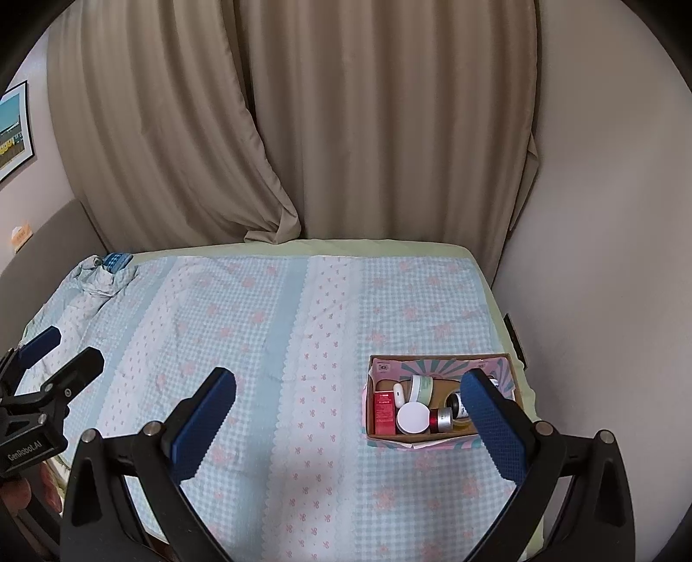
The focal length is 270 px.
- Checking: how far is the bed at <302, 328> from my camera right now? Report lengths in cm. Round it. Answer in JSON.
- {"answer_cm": 72}
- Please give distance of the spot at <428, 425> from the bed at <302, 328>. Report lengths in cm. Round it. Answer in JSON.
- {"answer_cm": 42}
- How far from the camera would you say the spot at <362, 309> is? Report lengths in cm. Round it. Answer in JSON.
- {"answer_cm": 75}
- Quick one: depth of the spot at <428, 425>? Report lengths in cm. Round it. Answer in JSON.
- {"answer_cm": 46}
